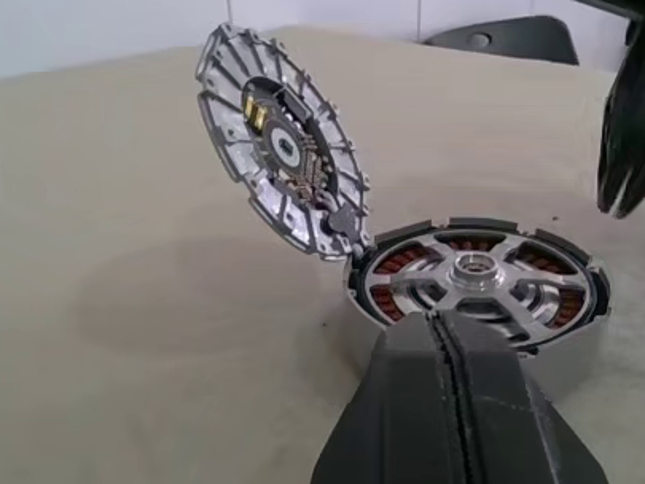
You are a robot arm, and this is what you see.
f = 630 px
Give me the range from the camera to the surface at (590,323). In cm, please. approx. 18.1cm
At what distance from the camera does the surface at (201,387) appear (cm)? approx. 20.1cm
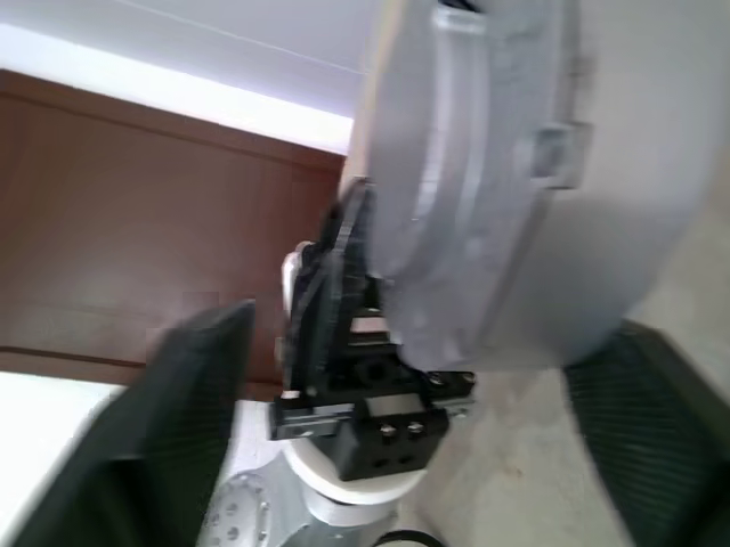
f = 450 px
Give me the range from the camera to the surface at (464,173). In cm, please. approx. 7.1cm
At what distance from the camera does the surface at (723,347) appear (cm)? approx. 10.2cm
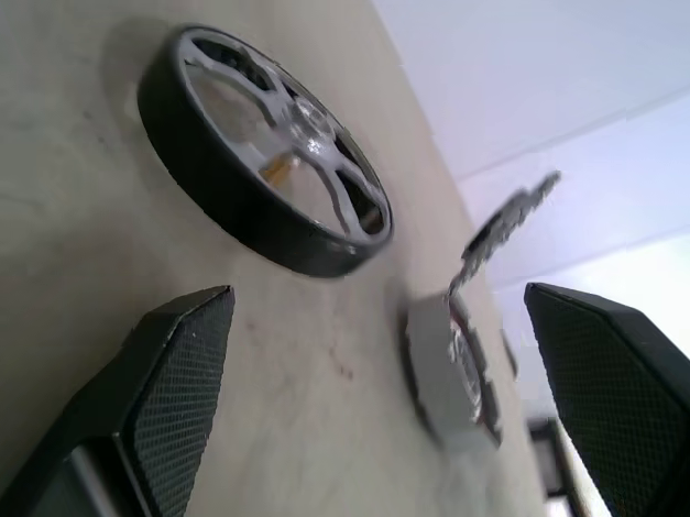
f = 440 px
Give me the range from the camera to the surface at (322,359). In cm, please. approx. 15.4cm
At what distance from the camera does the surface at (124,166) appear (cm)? approx. 10.4cm
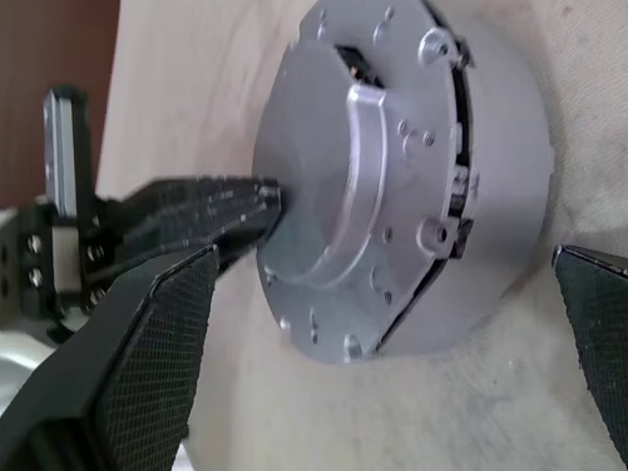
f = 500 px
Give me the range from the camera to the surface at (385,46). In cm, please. approx. 10.8cm
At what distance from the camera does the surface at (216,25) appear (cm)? approx. 27.7cm
